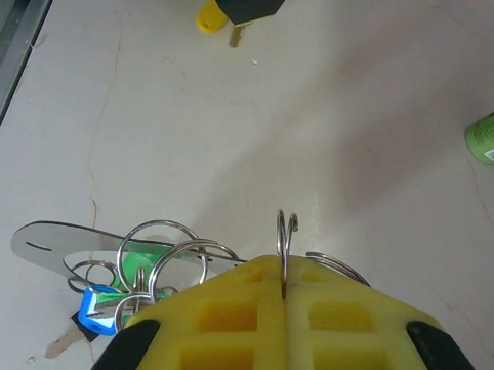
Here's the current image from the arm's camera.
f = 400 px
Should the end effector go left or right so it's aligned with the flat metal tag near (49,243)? Left
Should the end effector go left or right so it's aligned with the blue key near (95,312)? Left
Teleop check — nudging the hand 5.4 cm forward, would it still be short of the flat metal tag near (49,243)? Yep
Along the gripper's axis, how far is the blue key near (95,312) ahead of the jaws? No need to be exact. About 0.07 m
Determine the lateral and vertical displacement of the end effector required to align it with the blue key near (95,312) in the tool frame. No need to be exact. 0.09 m to the left / 0.09 m down
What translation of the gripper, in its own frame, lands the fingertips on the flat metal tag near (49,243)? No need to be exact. 0.13 m to the left / 0.09 m down / 0.10 m forward
